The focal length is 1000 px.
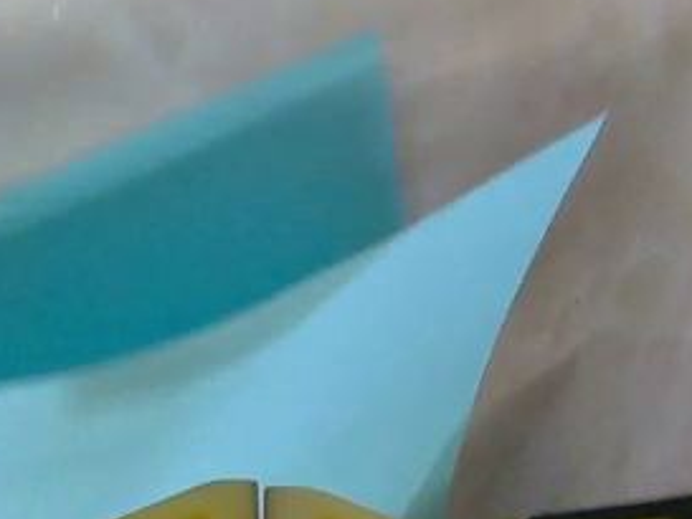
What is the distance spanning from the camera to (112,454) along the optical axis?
0.413 feet

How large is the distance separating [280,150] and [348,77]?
17mm

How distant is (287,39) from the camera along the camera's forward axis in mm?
133

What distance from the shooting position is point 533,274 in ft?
0.65

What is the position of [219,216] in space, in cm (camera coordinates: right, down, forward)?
(-1.7, -0.6, 13.1)

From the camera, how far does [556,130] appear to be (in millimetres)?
191

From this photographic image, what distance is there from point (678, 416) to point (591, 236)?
0.08m

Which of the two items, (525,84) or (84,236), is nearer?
(84,236)

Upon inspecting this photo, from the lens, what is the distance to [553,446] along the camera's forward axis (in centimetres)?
21.8

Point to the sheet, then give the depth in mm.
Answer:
[171,388], 129 mm

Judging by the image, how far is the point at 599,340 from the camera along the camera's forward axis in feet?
0.73

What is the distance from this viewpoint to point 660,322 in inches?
9.72

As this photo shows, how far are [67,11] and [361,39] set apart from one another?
1.98 inches

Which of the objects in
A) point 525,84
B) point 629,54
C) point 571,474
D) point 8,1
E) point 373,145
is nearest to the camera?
point 8,1

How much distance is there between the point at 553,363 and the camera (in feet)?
0.69

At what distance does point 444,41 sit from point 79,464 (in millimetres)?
86

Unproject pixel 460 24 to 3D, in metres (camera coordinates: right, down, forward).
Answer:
(0.018, -0.038, 0.161)

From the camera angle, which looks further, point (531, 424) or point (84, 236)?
point (531, 424)
